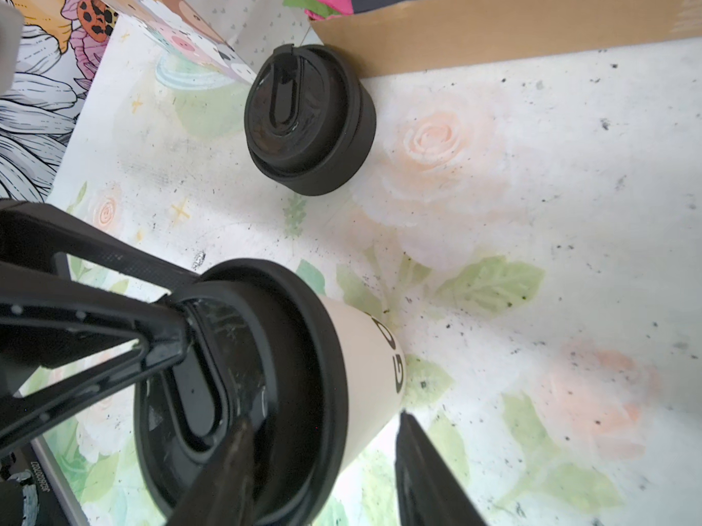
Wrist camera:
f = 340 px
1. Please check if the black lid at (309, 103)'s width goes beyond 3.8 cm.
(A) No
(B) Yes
B
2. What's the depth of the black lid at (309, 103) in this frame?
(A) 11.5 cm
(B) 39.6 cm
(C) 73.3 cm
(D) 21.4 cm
D
